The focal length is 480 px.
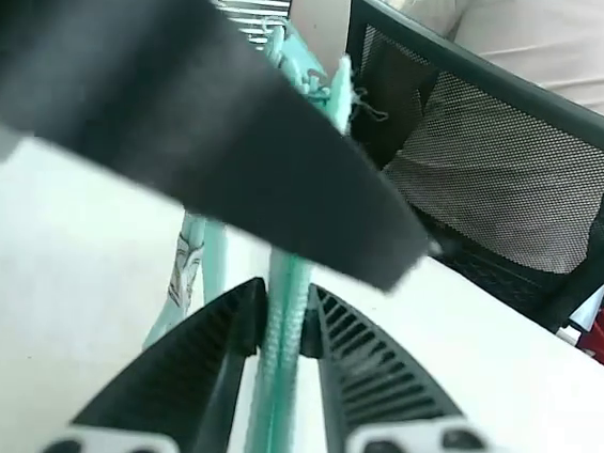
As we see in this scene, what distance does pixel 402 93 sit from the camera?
1.888 feet

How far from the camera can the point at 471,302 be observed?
19.14 inches

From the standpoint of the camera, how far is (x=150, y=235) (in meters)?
0.395

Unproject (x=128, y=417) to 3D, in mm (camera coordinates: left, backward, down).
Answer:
(30, -84, 33)

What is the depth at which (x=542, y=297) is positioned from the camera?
61.3 cm

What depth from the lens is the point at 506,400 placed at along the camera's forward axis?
395 mm

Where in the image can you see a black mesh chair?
(483, 178)

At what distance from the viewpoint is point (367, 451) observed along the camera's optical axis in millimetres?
78

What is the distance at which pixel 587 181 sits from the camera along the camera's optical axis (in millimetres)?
511

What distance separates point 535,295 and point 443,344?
261mm

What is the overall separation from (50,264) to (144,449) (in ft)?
0.998

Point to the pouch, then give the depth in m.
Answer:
(272, 405), 0.126 m

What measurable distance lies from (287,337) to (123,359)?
8.44 inches

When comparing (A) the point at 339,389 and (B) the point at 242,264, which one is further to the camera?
(B) the point at 242,264

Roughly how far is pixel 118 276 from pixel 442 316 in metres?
0.286

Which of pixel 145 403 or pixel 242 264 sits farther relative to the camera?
pixel 242 264

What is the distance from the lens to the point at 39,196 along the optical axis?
1.267 feet

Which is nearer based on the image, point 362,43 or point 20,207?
point 20,207

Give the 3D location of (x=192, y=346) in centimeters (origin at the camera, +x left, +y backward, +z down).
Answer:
(2.4, -10.6, 2.6)
